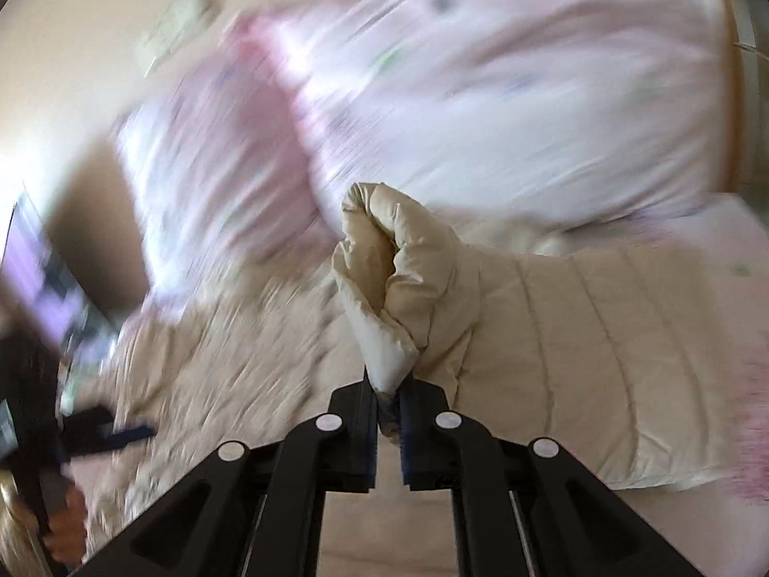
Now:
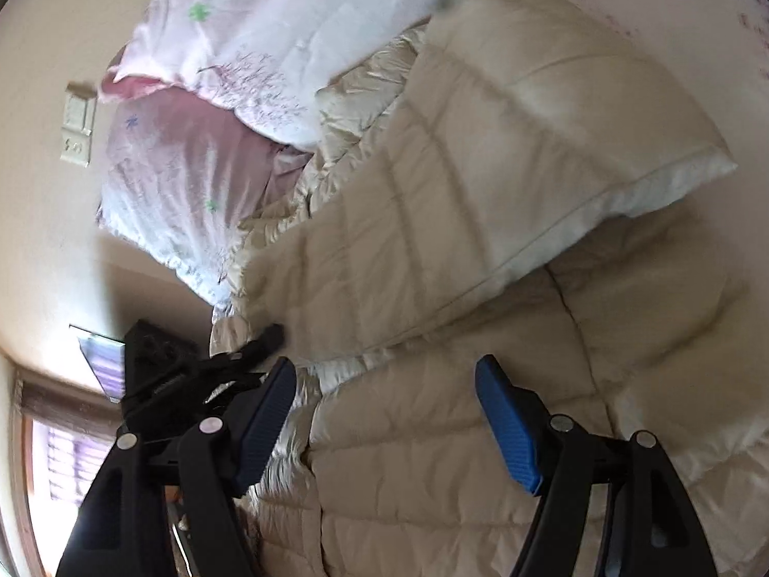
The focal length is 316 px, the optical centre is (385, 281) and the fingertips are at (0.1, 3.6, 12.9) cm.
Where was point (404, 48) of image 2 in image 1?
[501, 234]
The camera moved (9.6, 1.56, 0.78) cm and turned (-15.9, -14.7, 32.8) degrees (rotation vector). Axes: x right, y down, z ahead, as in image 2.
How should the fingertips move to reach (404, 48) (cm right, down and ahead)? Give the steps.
In image 1: (501, 234)
Lens distortion: noticeable, but triangulation still works here
Without the rotation = (501, 234) rotated by (15.9, 14.7, -32.8) degrees = (535, 29)
Parallax in x = 535 - 404 = 131 px
Pixels from centre = 535 - 385 = 150 px
Depth = (focal length · move right - pixels from centre · move ahead) / parallax = (316 · 9.6 - 150 · 0.78) / 131 = (3033.6 - 117) / 131 = 2916.6 / 131 = 22.3 cm
Right of the camera ≈ 1.7 cm
Down from the camera ≈ -20.7 cm
From the fingertips = (right, down, depth) - fingertips = (1.7, -20.7, 22.3) - (0.1, 3.6, 12.9) = (1.6, -24.3, 9.4) cm
Between the fingers? no
